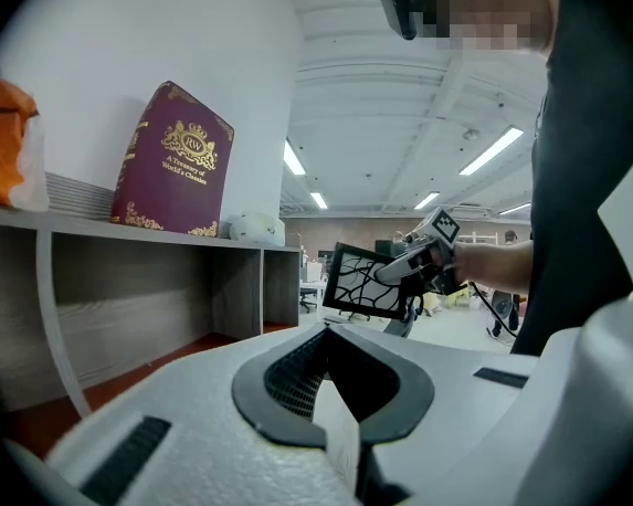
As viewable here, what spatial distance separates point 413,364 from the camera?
54 mm

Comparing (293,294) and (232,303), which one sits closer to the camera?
(232,303)

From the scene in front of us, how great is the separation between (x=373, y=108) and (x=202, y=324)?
7.835ft

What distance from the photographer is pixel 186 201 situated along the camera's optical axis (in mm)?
204

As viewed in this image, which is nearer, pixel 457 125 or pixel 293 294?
pixel 293 294

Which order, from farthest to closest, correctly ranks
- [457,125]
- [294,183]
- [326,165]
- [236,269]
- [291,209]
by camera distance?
[291,209], [294,183], [326,165], [457,125], [236,269]

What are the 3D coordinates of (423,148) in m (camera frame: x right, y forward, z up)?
(1.554, 1.887, 1.505)

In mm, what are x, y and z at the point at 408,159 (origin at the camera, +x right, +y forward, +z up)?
(1564, 2361, 1586)

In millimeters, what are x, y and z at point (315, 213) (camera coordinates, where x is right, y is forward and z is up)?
(-38, 4949, 1191)

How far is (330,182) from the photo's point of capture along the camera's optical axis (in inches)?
146.89

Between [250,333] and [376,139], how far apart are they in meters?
2.760

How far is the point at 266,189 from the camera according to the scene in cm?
56.7

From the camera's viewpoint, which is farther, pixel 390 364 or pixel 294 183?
pixel 294 183

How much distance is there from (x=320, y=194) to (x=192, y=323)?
4009mm

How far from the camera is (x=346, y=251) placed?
11.41 inches

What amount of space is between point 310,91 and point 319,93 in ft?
0.330

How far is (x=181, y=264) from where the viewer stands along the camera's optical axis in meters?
0.274

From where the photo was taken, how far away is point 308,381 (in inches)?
3.17

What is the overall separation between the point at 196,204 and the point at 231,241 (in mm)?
81

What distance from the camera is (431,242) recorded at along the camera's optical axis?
256mm

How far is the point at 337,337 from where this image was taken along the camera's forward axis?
9.1cm

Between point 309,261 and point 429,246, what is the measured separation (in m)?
2.733

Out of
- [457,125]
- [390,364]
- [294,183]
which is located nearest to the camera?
[390,364]
